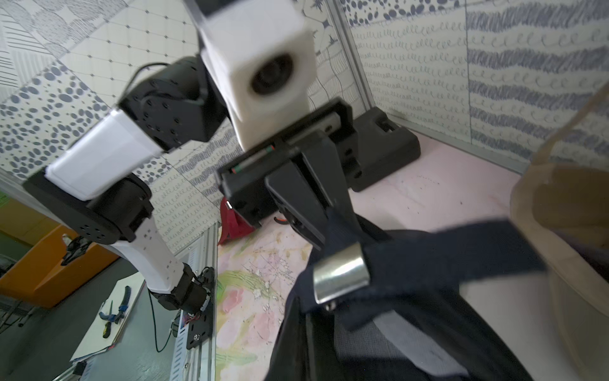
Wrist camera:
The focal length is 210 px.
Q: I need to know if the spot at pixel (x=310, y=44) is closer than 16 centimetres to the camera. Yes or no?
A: yes
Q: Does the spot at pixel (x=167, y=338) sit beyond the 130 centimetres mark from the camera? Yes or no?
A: no
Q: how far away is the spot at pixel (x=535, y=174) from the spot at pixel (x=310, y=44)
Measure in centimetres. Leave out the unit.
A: 37.2
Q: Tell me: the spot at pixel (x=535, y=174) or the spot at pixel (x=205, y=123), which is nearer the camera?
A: spot at pixel (x=205, y=123)
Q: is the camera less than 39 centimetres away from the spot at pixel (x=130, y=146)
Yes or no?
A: yes
